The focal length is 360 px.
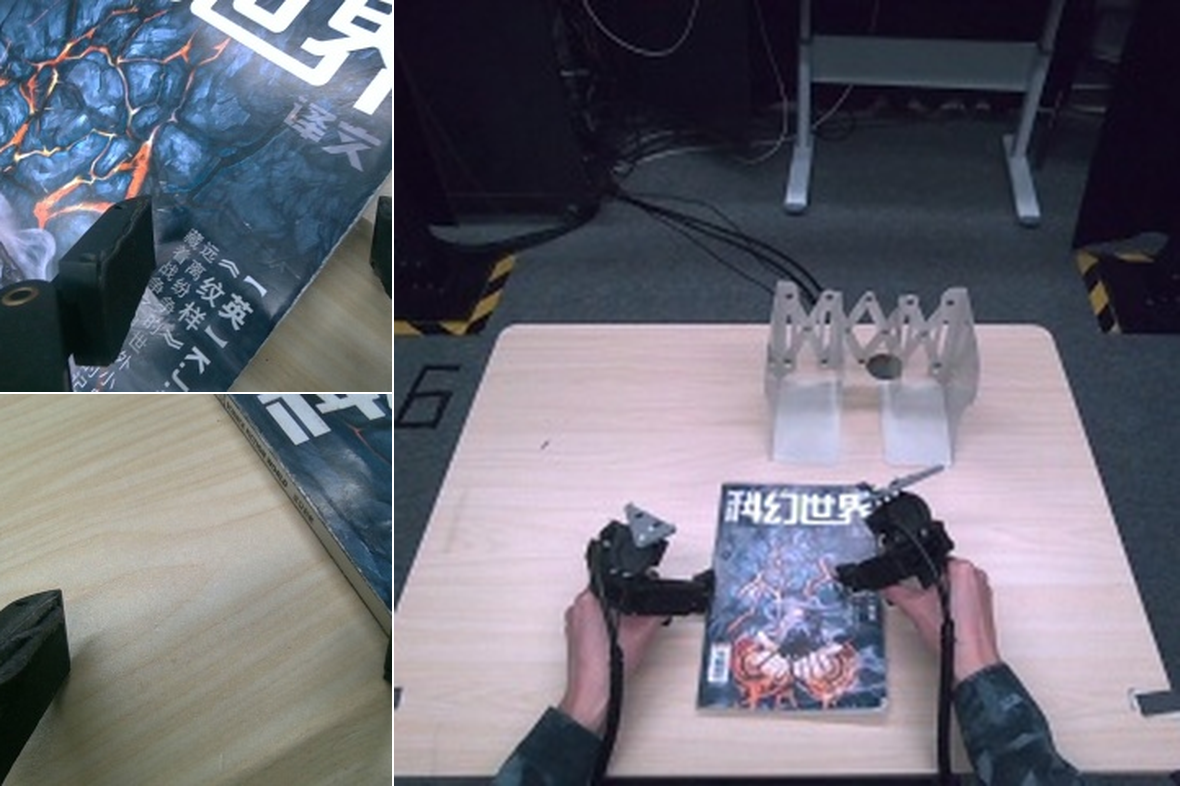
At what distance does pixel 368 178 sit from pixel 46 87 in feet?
0.396

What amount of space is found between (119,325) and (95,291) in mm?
12

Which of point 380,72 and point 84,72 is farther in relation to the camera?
point 84,72

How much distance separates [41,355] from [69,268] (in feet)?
0.059

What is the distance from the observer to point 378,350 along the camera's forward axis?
10.1 centimetres

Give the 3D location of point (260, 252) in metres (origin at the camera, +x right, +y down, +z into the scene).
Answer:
(0.020, 0.017, 0.106)

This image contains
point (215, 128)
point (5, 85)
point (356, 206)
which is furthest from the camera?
point (5, 85)

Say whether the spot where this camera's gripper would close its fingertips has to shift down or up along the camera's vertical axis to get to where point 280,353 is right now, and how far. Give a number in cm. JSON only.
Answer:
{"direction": "down", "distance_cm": 4.3}

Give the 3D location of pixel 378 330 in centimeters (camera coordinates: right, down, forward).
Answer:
(5.5, 4.1, 10.2)

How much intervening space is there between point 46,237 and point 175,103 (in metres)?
0.064

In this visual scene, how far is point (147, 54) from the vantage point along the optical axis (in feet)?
0.439

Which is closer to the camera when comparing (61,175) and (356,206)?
(356,206)

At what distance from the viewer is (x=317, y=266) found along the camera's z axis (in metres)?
0.101

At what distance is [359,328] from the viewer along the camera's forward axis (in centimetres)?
10.4

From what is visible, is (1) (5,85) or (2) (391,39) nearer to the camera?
(2) (391,39)

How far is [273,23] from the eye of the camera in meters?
0.124

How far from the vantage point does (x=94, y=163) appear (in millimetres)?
130

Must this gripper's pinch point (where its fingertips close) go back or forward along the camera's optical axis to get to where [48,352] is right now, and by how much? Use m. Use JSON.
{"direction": "back", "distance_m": 0.059}

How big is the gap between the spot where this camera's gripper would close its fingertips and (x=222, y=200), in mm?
13

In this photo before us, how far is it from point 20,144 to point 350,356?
135mm

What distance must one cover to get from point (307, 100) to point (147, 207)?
65 mm

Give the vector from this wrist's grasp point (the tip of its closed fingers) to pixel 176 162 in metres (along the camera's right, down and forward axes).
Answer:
(-0.027, -0.018, 0.010)

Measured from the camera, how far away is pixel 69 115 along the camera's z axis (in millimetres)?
136

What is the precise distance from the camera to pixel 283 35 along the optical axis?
0.402 ft

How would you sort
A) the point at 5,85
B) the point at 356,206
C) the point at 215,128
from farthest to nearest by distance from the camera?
the point at 5,85, the point at 215,128, the point at 356,206

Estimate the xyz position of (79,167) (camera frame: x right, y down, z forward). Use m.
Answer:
(-0.041, -0.010, 0.131)

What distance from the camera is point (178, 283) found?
10.5 centimetres
